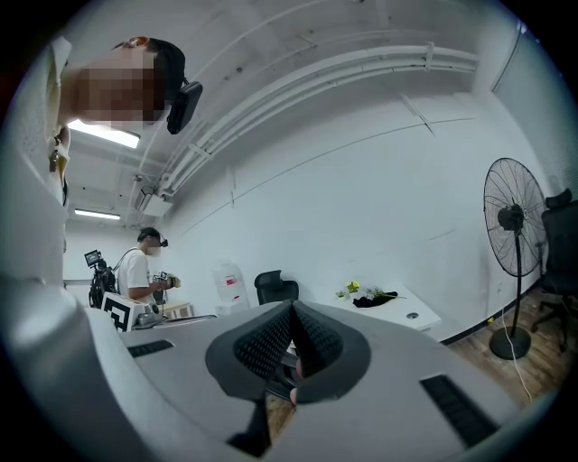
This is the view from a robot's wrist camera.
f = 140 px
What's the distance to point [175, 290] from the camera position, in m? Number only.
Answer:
2.750
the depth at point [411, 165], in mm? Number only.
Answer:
1082
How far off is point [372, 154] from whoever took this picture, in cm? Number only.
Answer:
127.6
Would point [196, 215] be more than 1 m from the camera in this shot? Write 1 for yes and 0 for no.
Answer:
1
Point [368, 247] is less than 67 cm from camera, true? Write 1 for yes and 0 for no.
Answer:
0
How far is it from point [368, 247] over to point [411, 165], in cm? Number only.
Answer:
101.8
